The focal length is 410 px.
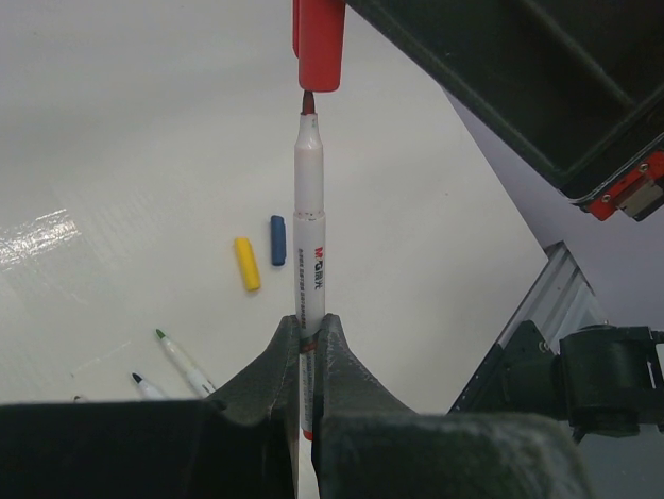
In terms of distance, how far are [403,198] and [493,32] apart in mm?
376

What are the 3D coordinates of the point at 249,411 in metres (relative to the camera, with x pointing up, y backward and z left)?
(-0.028, -0.070, 0.014)

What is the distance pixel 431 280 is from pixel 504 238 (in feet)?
0.581

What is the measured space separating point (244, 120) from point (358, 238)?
0.500 ft

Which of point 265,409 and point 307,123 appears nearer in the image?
point 265,409

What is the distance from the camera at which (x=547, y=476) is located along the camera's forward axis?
0.030m

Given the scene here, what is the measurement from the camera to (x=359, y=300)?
1.246 ft

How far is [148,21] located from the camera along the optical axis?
1.163 ft

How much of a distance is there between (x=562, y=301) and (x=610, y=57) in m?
0.569

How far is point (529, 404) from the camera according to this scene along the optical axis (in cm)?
40.1

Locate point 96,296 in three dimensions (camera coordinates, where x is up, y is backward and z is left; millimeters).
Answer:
(-30, -260, 149)

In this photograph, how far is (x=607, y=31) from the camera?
0.093 m

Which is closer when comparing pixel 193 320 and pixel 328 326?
pixel 328 326

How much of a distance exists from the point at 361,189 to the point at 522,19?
34.1 centimetres

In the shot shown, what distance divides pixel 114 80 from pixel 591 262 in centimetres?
66.6

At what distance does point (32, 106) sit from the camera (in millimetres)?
278

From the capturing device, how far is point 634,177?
0.319 feet

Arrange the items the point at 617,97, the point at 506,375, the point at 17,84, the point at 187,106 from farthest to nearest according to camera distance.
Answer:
the point at 506,375, the point at 187,106, the point at 17,84, the point at 617,97

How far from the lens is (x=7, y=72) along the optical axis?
0.277 meters

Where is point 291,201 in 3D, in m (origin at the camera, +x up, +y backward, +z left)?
(0.043, -0.375, 0.036)

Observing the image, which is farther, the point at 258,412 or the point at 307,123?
the point at 307,123

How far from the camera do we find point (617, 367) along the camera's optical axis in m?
0.335

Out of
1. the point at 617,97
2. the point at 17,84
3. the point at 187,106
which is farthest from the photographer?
the point at 187,106
